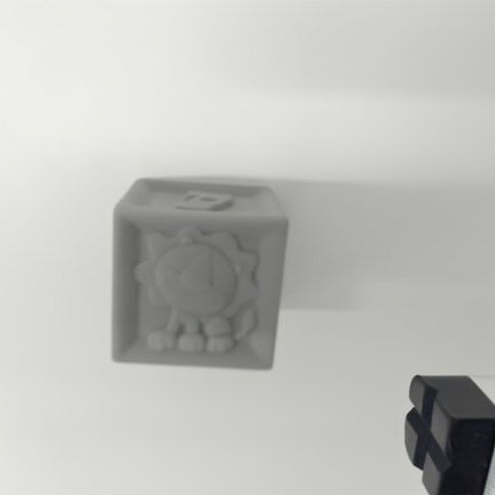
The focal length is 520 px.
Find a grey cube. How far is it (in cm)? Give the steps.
Pixel: (200, 244)
Endpoints: (114, 269), (281, 277)
Span in pixels = sqrt((281 - 114)**2 + (277 - 269)**2) = 167 px
Real span ~ 5.3 cm
Depth = focal length * real span / span in pixels = 520 * 5.3 / 167 = 16.5 cm
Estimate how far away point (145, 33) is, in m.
0.192
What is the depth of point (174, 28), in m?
0.191
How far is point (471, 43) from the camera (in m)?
0.193
